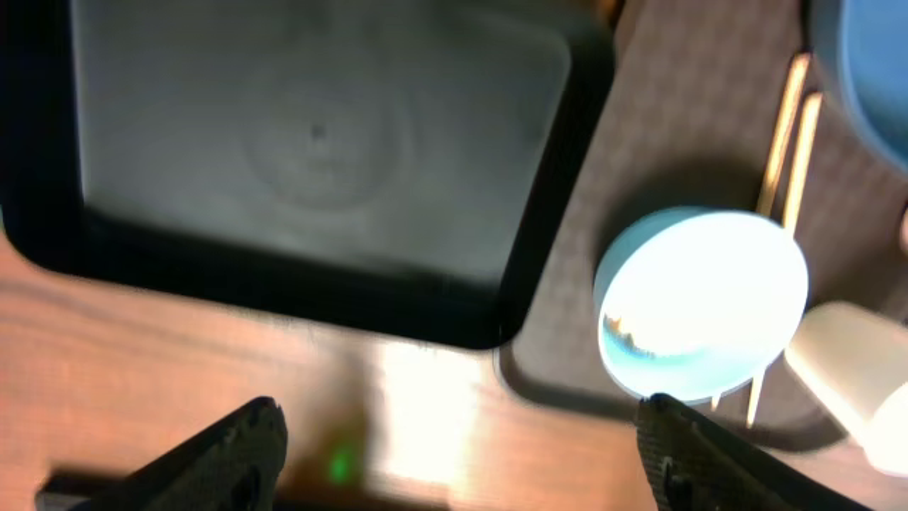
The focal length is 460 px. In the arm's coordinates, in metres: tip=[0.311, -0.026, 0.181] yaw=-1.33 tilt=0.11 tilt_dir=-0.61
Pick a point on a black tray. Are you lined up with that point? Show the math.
Black tray: pixel (430, 98)
Spot straight below the gripper: (429, 191)
Error right in the image ≈ 0.001 m
Error up in the image ≈ 0.052 m
Image right, in the arm's axes = (cos(yaw), sin(yaw)) = (cos(-1.33), sin(-1.33)) = (0.238, -0.971)
Image up, in the arm's axes = (-sin(yaw), cos(yaw)) = (0.971, 0.238)
Move = error right × image right + error up × image up = 0.001 × (0.238, -0.971) + 0.052 × (0.971, 0.238) = (0.051, 0.011) m
Target = tip + move = (0.311, -0.026) + (0.051, 0.011) = (0.362, -0.015) m
Length of the move = √(0.051² + 0.011²) = 0.052 m
Lined up (within 0.02 m)? 0.052 ≥ 0.02, so no
